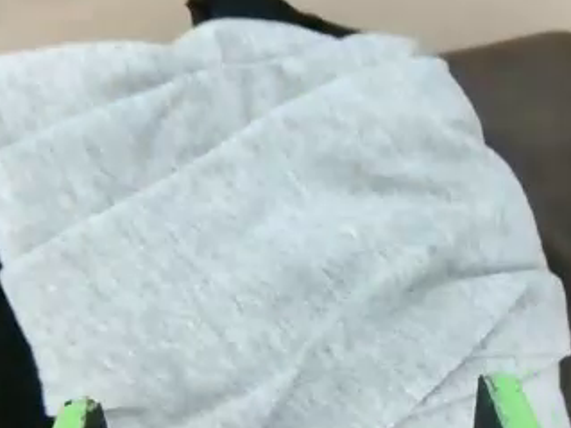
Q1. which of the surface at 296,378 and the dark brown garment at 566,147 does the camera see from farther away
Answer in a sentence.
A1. Seen from the camera, of the surface at 296,378 and the dark brown garment at 566,147 the further one is the dark brown garment at 566,147.

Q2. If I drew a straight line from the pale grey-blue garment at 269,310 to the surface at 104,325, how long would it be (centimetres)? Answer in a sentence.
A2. The straight-line distance between the pale grey-blue garment at 269,310 and the surface at 104,325 is 4.8 cm.

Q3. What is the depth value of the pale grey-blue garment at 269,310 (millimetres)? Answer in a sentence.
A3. In this image, the depth of the pale grey-blue garment at 269,310 is roughly 188 mm.

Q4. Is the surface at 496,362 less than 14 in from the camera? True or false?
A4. true

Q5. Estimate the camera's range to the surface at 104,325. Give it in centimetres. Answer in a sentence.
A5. Relative to the camera, the surface at 104,325 sits at a depth of 18.2 cm.

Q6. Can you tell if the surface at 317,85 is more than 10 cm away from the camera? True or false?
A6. true

